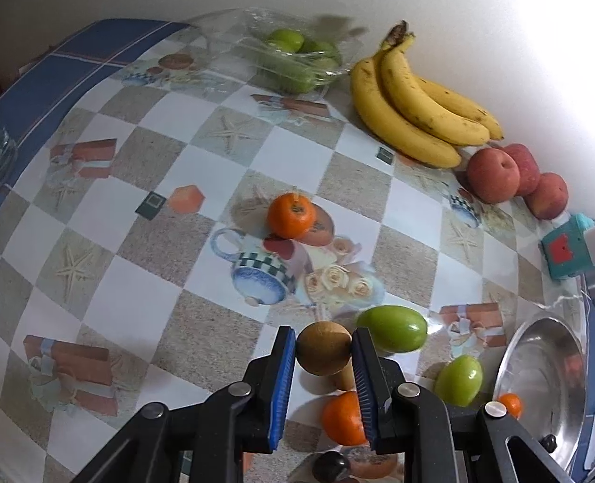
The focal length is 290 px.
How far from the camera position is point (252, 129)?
0.28 metres

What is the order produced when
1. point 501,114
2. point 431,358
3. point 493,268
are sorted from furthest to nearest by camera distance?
point 501,114 → point 493,268 → point 431,358

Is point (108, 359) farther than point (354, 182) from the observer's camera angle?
No

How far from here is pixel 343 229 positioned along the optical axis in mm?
255

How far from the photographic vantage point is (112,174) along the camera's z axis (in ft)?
0.76

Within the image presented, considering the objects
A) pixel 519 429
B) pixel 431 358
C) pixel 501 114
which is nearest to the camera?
pixel 519 429

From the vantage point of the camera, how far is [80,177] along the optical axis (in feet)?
0.73

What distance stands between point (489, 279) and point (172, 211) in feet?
1.08

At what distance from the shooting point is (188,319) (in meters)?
0.20

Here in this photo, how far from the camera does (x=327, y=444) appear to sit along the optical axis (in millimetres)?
175

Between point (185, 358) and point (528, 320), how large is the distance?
0.32 metres

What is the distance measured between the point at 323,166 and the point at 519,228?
0.976 feet

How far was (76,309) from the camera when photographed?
0.18 metres

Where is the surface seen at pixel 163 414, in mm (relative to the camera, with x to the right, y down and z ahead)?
(-37, 46, 62)

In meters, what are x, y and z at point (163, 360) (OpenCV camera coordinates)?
(-0.098, 0.083, 0.180)

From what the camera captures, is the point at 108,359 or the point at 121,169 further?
the point at 121,169

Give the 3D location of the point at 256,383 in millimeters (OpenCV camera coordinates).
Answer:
(-13, 44, 81)

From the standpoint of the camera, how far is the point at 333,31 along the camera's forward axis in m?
0.34

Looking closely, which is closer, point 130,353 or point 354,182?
point 130,353

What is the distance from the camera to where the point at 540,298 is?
0.28 m

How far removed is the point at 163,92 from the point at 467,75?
409mm

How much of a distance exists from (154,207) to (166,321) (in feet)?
0.32

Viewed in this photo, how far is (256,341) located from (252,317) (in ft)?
0.06
